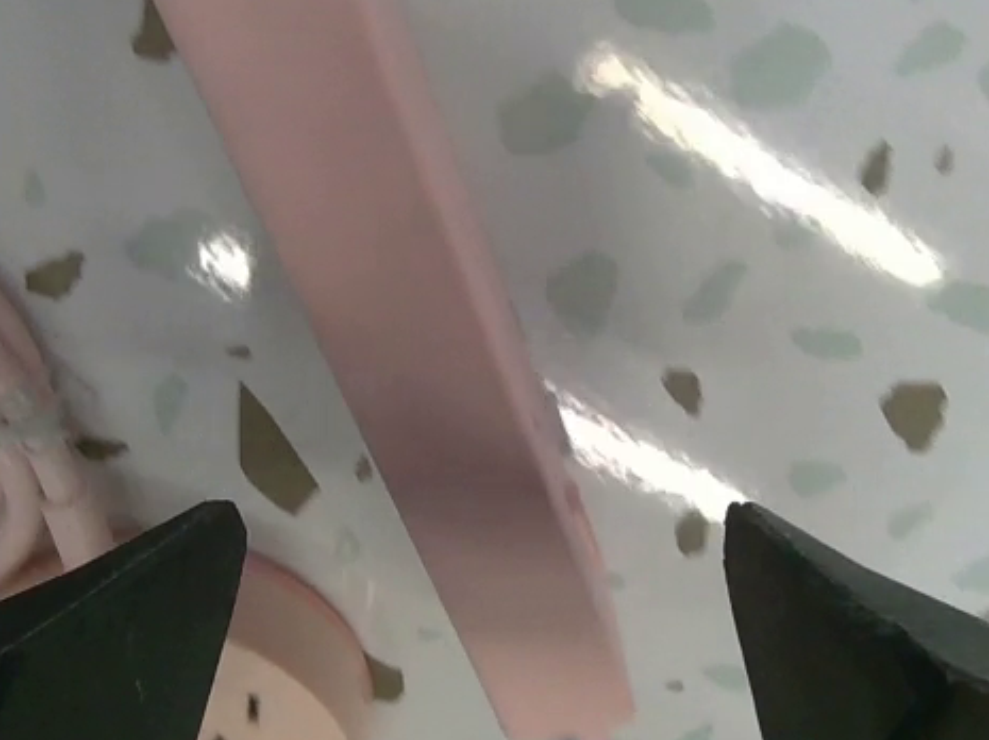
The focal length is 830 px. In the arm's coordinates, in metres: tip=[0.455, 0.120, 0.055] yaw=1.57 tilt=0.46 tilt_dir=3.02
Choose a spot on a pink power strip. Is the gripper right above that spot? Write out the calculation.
Pink power strip: pixel (375, 266)
Where the gripper would land: (480, 515)
Error right in the image ≈ -0.015 m
Error up in the image ≈ 0.047 m
Image right, in the arm's axes = (cos(yaw), sin(yaw)) = (cos(1.57), sin(1.57)) = (0.001, 1.000)
Image up, in the arm's axes = (-sin(yaw), cos(yaw)) = (-1.000, 0.001)
Move = error right × image right + error up × image up = -0.015 × (0.001, 1.000) + 0.047 × (-1.000, 0.001) = (-0.047, -0.015) m
Goal = tip + move = (0.455, 0.120) + (-0.047, -0.015) = (0.408, 0.105) m
Distance to move = √((-0.047)² + (-0.015)²) = 0.049 m
Lined up (within 0.02 m)? 0.049 ≥ 0.02, so no
